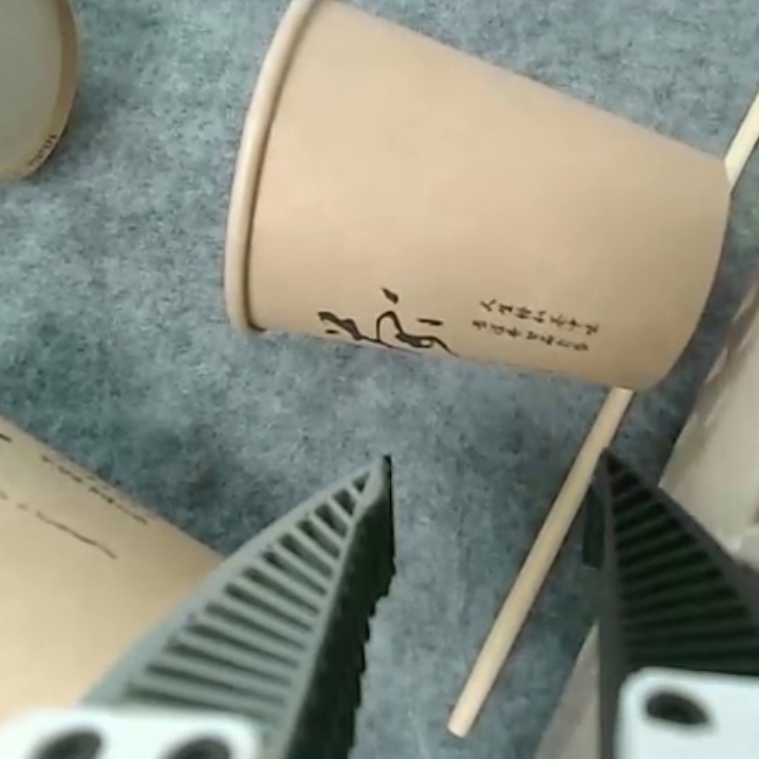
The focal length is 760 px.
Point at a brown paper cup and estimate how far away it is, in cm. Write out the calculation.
Position in the image: (437, 204)
Opposite edges: (243, 145), (719, 244)
Size in pixels = √((719 - 243)² + (244 - 145)²) = 486 px
Real size ≈ 8.7 cm
Distance = focal length · real size / size in pixels = 760 · 8.7 / 486 = 13.6 cm
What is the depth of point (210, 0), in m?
0.222
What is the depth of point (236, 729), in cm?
7.2
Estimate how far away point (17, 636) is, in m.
0.120
